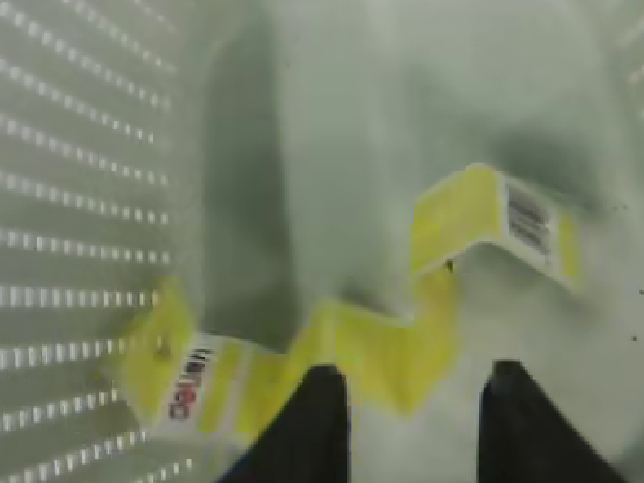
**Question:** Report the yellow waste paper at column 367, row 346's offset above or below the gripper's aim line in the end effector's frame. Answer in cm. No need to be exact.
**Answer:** down: 4 cm

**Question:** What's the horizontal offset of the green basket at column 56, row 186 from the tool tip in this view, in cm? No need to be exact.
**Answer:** left: 8 cm

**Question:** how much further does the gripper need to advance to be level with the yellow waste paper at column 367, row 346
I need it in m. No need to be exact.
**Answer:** 0.07 m

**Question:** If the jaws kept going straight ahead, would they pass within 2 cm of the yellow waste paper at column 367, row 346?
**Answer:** no

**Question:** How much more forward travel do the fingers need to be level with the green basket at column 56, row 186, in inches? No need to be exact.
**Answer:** 3 in

